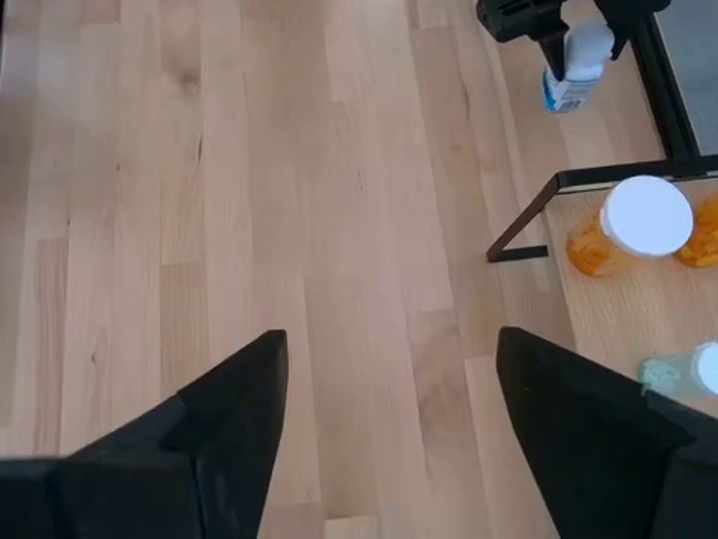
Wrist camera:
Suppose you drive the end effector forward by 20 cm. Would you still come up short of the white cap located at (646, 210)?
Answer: no
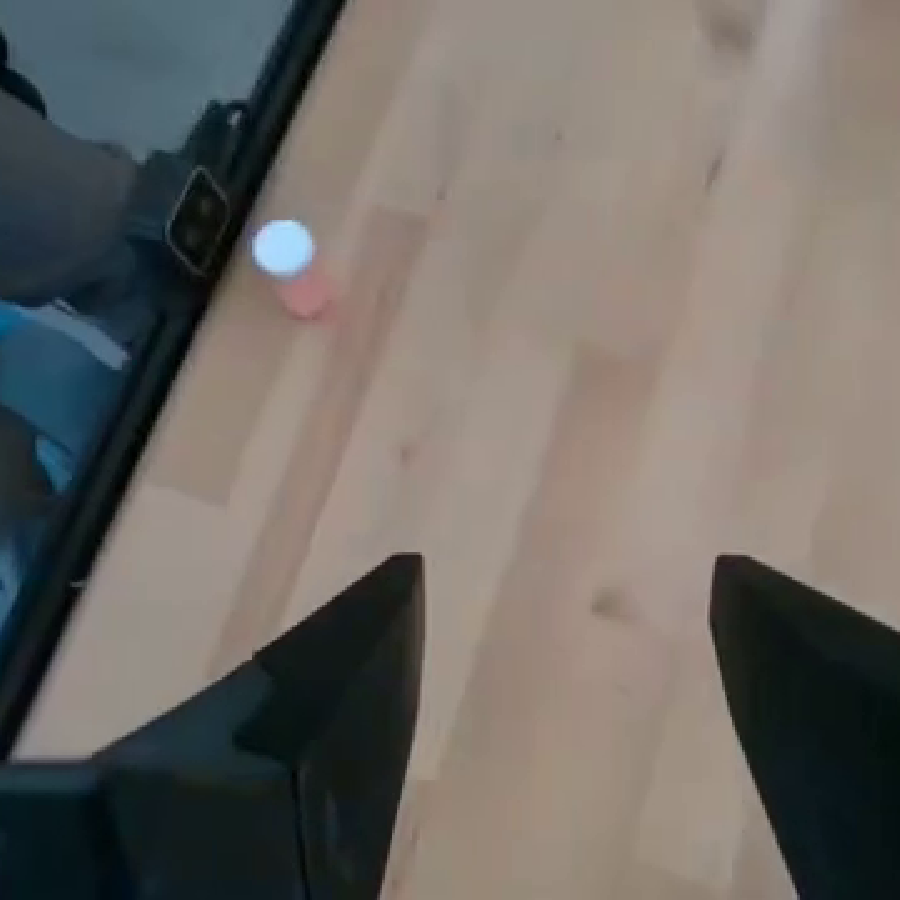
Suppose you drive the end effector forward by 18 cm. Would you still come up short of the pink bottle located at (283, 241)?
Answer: yes
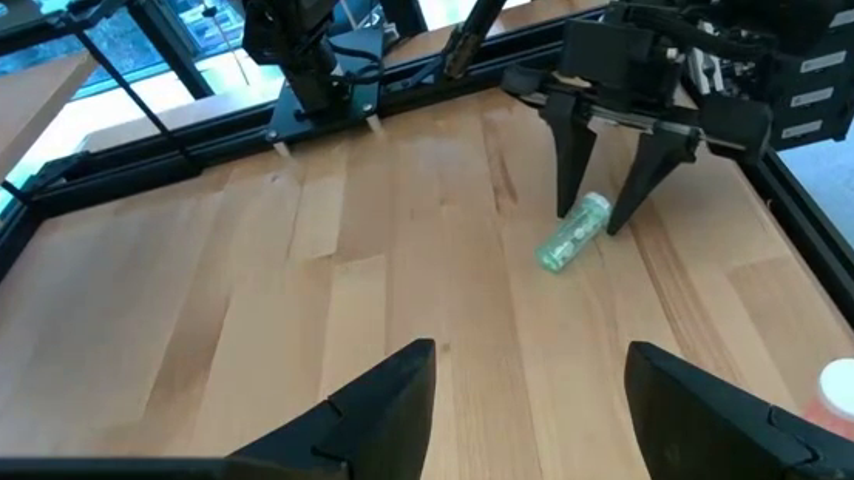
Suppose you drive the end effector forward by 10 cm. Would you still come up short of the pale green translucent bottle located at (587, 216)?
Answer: yes
